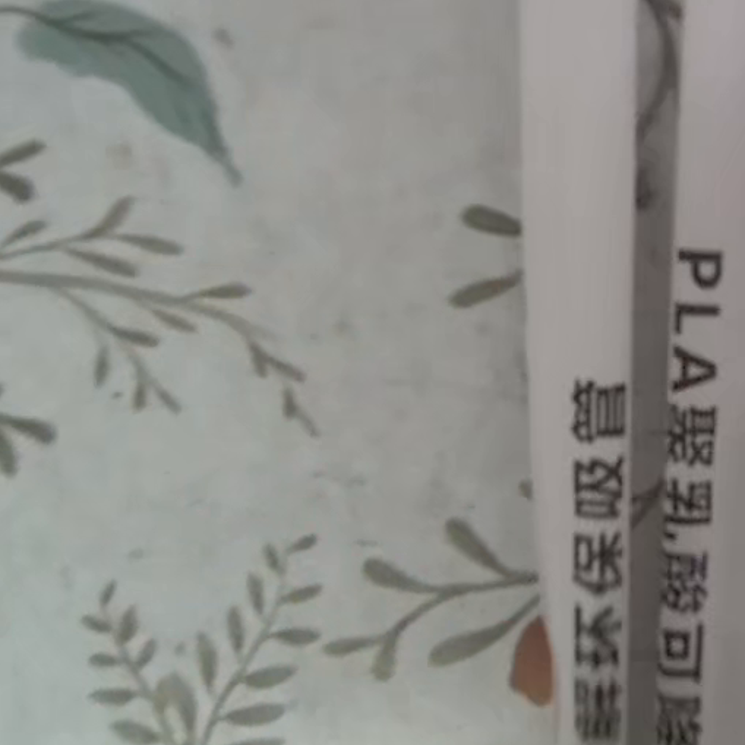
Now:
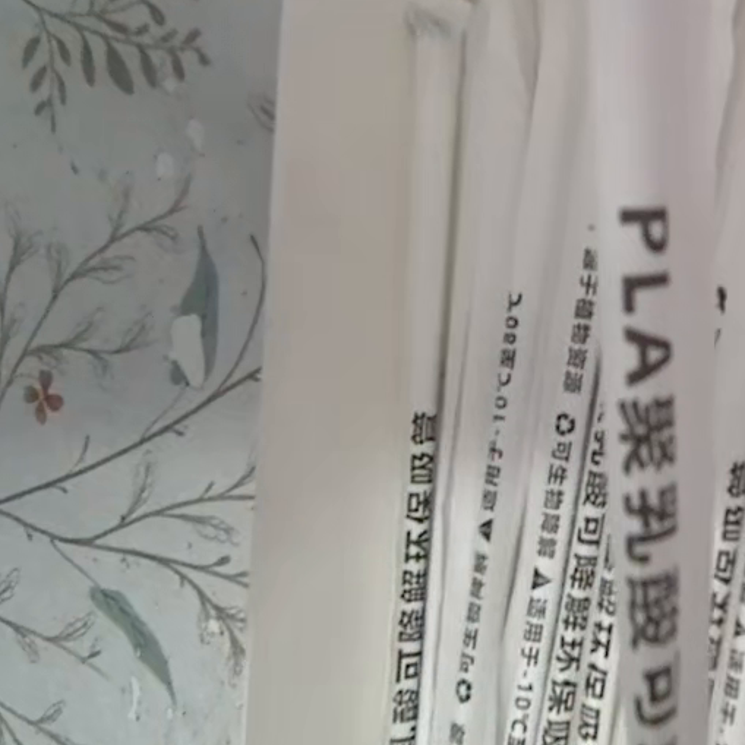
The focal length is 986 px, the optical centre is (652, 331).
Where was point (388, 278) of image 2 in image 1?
out of view
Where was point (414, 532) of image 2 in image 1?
out of view
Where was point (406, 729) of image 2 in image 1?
out of view
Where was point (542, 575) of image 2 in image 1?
out of view
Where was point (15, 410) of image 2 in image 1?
out of view
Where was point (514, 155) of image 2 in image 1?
out of view
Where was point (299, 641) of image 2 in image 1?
out of view
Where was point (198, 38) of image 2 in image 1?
out of view
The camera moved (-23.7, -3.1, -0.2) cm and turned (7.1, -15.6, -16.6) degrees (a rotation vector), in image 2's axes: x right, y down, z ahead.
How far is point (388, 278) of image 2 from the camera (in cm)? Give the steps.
In image 1: out of view, so can't triangulate
Depth ≈ 19.8 cm
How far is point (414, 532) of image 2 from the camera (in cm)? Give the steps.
In image 1: out of view, so can't triangulate
Depth ≈ 20.5 cm
